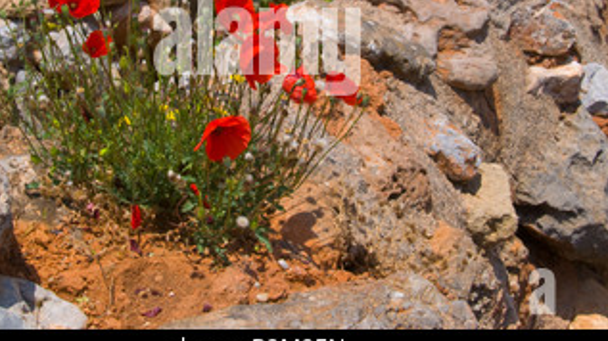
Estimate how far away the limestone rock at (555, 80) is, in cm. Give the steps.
Opposite edges: (526, 81), (582, 81)
Physical span ≈ 30.5 cm
Span in the image = 582 - 526 = 56 px
Focal length ≈ 750 px
Depth = focal length · physical span / span in the image = 750 · 30.5 / 56 = 408.5 cm
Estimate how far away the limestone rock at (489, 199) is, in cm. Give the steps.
Opposite edges: (482, 162), (498, 245)
Physical span ≈ 38.2 cm
Span in the image = √((498 - 482)² + (245 - 162)²) = 85 px
Depth = focal length · physical span / span in the image = 750 · 38.2 / 85 = 337.1 cm
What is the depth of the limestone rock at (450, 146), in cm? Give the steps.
Opposite edges: (430, 122), (476, 176)
Physical span ≈ 33.0 cm
Span in the image = √((476 - 430)² + (176 - 122)²) = 71 px
Depth = focal length · physical span / span in the image = 750 · 33.0 / 71 = 348.6 cm
